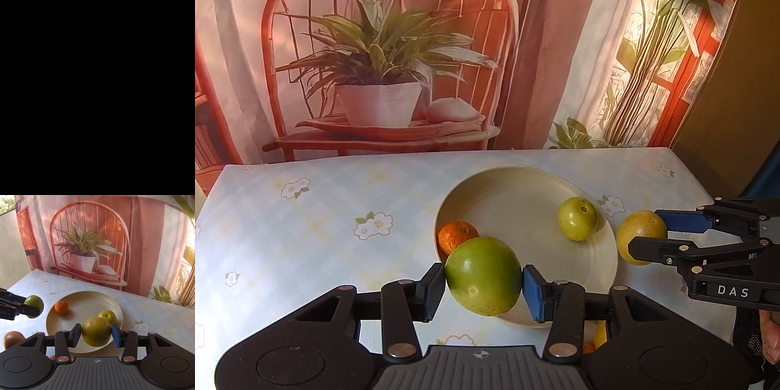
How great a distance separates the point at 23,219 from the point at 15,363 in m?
0.785

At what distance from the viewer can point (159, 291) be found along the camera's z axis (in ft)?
1.419

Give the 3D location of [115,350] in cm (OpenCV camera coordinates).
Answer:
(4.1, 12.5, 22.2)

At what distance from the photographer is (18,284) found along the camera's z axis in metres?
0.474

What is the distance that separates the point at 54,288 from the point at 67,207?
1.149 ft

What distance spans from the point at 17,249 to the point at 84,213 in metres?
0.797

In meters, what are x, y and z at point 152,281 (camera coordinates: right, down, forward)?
(0.229, -0.047, 0.428)

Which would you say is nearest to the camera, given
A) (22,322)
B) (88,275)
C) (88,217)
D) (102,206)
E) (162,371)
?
(162,371)

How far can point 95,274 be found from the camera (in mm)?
518

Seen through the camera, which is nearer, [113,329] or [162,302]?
[113,329]

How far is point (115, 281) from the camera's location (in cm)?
49.9

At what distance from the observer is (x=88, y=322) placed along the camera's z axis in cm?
13.0

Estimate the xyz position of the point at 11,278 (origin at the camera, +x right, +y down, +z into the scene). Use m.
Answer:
(-0.857, -0.154, 0.872)

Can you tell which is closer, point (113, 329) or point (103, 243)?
point (113, 329)

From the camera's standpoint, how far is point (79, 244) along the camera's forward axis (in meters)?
0.465

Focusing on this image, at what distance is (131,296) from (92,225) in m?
0.302

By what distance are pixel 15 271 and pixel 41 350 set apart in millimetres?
1136

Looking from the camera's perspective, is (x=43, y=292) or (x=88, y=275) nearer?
(x=43, y=292)

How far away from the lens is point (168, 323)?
0.262 m

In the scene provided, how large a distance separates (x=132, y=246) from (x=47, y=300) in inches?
14.09

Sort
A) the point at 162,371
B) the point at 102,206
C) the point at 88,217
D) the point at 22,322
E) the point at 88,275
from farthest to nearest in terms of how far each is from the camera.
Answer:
the point at 88,275 → the point at 88,217 → the point at 102,206 → the point at 22,322 → the point at 162,371

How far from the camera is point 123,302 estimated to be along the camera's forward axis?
1.113ft

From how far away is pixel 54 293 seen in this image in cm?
39.0
